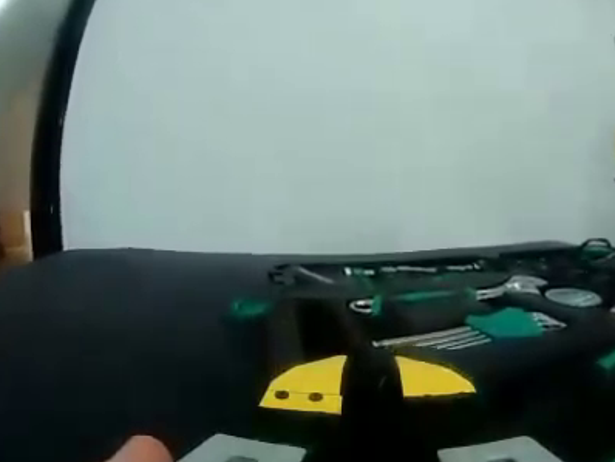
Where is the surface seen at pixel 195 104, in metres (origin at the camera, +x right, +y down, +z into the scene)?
(-0.231, -0.239, 0.585)

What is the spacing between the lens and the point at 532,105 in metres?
0.649

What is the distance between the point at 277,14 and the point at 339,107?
24.7 centimetres

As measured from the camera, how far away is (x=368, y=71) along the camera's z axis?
60.7cm

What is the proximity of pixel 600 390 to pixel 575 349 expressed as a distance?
0.148 ft

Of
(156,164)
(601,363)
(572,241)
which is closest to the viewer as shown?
(601,363)

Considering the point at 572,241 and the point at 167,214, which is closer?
the point at 167,214

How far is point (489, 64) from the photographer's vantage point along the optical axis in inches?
24.60

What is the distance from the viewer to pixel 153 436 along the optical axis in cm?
9.9

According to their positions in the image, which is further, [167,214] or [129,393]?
[167,214]

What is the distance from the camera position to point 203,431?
10.5 centimetres

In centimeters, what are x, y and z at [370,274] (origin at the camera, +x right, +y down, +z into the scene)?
(6.5, 4.6, 33.9)

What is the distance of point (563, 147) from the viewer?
67.5cm

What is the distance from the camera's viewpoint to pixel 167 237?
2.013 feet

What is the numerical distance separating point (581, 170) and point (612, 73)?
17.88 inches

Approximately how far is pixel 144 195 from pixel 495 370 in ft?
2.104

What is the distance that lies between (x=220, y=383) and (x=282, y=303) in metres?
0.113

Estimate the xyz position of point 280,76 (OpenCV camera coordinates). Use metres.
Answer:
(-0.065, -0.299, 0.593)

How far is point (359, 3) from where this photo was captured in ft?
1.914

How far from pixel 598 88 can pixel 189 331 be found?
1211 millimetres

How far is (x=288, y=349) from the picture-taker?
166 mm

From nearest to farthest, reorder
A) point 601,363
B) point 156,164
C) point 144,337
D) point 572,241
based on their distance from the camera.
point 601,363
point 144,337
point 156,164
point 572,241

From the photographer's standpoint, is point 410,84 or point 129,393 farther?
point 410,84
